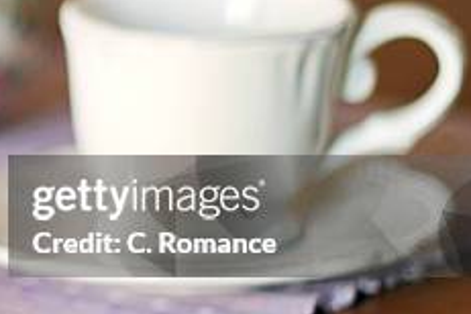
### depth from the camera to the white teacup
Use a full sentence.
The white teacup appears at a camera distance of 37.8 in.

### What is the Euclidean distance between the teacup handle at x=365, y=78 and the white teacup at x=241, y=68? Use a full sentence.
The white teacup at x=241, y=68 lies at a distance from the teacup handle at x=365, y=78 of about 2.4 in.

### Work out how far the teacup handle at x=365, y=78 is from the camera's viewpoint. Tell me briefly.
The teacup handle at x=365, y=78 sits 39.5 in from the camera.

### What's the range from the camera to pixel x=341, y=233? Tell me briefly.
Looking through the camera, pixel x=341, y=233 is about 39.0 in away.

